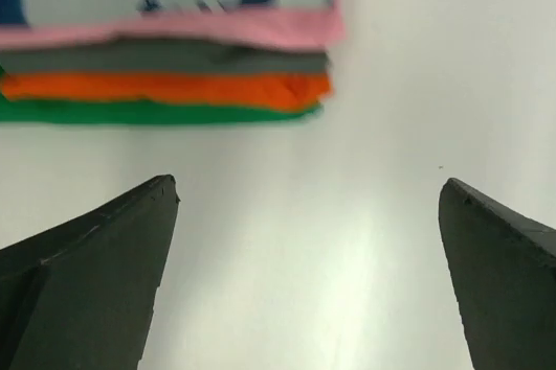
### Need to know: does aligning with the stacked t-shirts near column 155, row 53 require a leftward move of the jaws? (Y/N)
Y

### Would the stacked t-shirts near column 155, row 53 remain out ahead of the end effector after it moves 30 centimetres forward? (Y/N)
N

